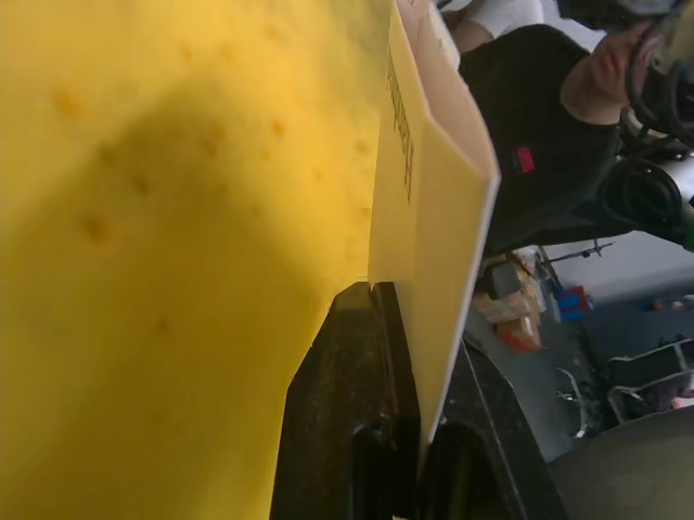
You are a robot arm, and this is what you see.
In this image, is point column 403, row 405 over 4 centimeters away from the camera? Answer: Yes
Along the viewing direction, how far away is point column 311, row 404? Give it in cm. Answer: Roughly 6 centimeters
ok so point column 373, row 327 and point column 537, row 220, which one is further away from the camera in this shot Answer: Point column 537, row 220
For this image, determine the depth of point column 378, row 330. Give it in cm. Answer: Roughly 7 centimeters
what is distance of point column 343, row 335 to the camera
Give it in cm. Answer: Roughly 7 centimeters
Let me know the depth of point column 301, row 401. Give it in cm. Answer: Roughly 6 centimeters
